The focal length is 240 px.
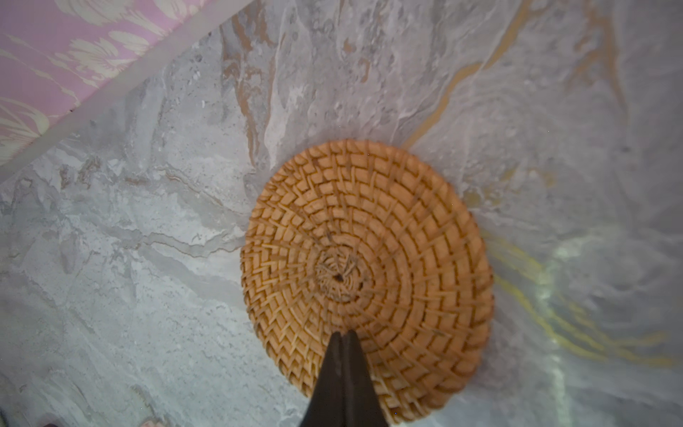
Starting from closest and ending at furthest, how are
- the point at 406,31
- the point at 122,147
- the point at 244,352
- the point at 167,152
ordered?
the point at 406,31
the point at 244,352
the point at 167,152
the point at 122,147

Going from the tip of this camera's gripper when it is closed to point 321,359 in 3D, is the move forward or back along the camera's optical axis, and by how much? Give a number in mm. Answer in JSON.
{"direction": "back", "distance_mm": 17}

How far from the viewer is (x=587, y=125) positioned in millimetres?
72

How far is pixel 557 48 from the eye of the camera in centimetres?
7.5

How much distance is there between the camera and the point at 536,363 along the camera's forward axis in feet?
0.256

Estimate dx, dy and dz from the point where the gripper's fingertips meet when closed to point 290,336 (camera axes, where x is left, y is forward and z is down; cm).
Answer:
(2.3, 1.4, 0.4)

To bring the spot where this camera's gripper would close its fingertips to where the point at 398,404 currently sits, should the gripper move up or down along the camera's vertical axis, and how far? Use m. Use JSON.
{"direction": "down", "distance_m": 0.018}

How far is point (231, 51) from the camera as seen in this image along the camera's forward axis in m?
0.129

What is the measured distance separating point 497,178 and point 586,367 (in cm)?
6.0

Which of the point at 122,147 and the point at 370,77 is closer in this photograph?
the point at 370,77

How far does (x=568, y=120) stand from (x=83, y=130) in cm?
30.7

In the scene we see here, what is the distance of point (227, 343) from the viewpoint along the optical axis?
0.133 m

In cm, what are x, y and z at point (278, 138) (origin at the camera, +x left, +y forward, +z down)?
(3.1, 11.7, -3.2)

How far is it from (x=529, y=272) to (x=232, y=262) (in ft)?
0.433

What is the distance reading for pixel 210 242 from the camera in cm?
13.8

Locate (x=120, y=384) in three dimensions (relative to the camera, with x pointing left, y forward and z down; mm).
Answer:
(165, 178, 122)

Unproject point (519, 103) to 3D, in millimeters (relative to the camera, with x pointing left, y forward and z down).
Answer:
(-58, 79, -32)

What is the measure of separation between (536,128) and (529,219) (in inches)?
1.08

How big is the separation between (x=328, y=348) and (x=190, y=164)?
0.414ft

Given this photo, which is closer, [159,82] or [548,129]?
[548,129]

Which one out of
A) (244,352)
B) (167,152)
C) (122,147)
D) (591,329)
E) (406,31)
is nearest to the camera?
(591,329)

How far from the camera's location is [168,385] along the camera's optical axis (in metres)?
0.155

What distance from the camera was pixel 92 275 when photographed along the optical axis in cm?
19.2

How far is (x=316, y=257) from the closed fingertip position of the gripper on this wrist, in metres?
0.033

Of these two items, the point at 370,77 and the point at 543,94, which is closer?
the point at 543,94

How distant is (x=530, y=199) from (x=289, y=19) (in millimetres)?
124

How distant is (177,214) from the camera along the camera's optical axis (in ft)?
0.488
